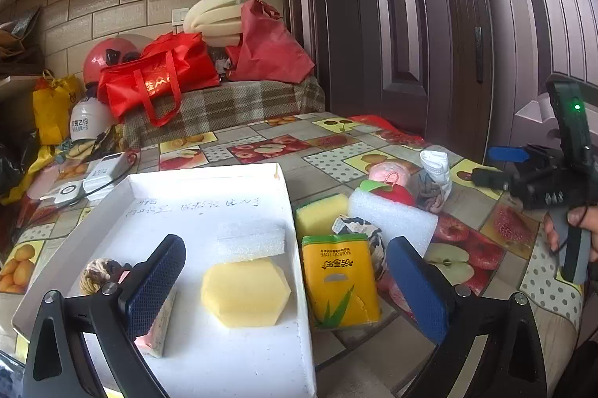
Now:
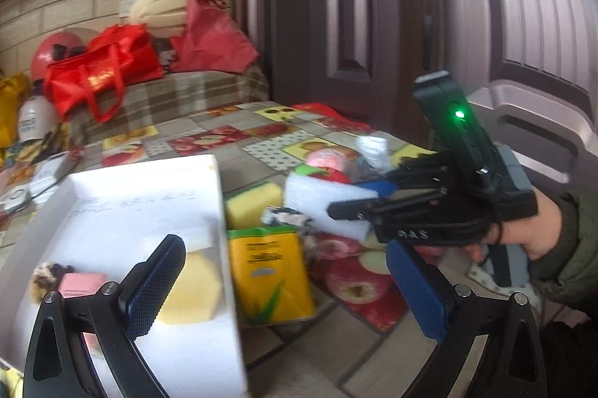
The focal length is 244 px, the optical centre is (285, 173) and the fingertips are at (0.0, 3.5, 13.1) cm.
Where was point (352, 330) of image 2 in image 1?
[411, 339]
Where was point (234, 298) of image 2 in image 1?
[306, 302]
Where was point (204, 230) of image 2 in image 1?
[276, 237]
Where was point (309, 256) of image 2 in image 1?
[377, 265]
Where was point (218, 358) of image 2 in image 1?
[281, 362]
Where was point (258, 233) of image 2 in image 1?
[331, 240]
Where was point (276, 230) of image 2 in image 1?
[348, 237]
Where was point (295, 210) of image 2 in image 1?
[365, 220]
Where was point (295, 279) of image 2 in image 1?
[364, 286]
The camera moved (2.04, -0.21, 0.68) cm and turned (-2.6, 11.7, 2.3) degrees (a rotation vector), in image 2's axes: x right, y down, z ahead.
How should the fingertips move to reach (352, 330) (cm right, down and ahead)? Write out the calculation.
Match in image 1: (411, 339)
Lens distortion: too large to triangulate
Depth by eye: about 14.7 cm
Right of the camera: about 4.9 cm
Down from the camera: about 11.6 cm
Offset = (right, down, depth) - fingertips = (4.9, 11.6, 14.7) - (0.0, 3.5, 13.1) = (4.9, 8.1, 1.6) cm
Between the fingers? no
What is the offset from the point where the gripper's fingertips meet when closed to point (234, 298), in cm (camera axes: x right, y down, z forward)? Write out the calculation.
Match in image 1: (306, 302)
Lens distortion: too large to triangulate
Depth by eye: about 14.1 cm
Right of the camera: about -3.3 cm
Down from the camera: about 8.1 cm
Offset = (right, down, depth) - fingertips = (-3.3, 8.1, 14.1) - (0.0, 3.5, 13.1) = (-3.3, 4.6, 1.0) cm
Between the fingers? no
